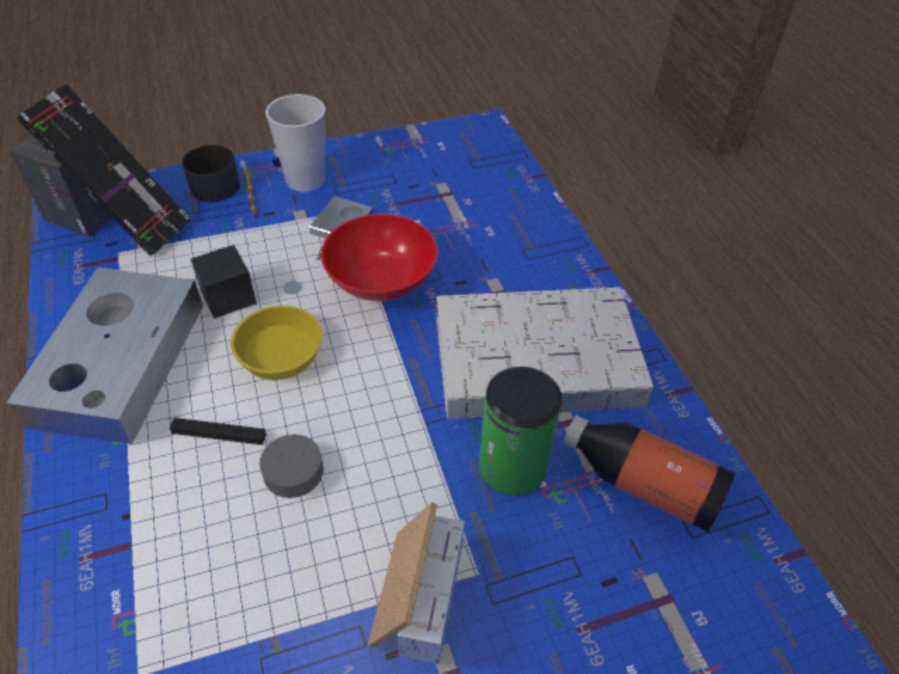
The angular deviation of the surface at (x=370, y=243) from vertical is 42°.
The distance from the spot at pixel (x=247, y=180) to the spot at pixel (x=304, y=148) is 10.9 centimetres.
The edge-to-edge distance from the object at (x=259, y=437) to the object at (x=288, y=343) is 6.0 centimetres.
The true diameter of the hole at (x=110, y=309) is 4.9 centimetres.
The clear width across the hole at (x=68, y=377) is 3.6 centimetres.
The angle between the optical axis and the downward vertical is 41°.
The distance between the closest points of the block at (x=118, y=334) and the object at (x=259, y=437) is 3.3 centimetres.
